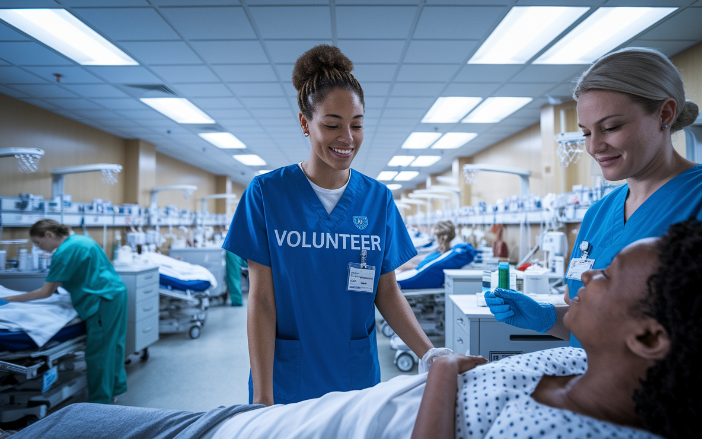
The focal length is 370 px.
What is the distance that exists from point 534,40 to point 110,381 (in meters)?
4.48

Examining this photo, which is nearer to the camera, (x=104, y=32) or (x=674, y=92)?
(x=674, y=92)

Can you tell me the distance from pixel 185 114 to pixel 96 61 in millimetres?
1649

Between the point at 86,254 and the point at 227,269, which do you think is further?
the point at 227,269

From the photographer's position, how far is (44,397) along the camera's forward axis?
2.50m

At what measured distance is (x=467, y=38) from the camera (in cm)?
316

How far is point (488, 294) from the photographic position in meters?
1.37

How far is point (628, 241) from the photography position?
39.3 inches

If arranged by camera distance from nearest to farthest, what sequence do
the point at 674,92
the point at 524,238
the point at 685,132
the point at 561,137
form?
the point at 674,92 → the point at 685,132 → the point at 561,137 → the point at 524,238

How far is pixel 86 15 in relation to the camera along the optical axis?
2865 millimetres

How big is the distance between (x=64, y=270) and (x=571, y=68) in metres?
4.82

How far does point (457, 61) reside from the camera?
3.61 metres

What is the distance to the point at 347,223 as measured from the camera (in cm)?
119

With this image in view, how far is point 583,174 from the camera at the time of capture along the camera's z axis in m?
4.67

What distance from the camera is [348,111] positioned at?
1.05 m

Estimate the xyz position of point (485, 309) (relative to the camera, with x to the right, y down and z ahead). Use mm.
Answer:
(791, 526, 2166)

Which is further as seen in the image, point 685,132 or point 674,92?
point 685,132

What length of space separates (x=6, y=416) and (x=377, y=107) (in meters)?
4.56

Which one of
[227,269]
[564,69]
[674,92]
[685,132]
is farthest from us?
[227,269]

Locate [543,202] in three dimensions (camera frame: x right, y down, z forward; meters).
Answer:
(2.14, -0.19, 4.11)

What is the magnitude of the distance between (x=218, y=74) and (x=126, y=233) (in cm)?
342

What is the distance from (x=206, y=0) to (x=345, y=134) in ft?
7.57

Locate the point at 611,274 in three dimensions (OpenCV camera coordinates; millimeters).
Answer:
(526, 112, 742)
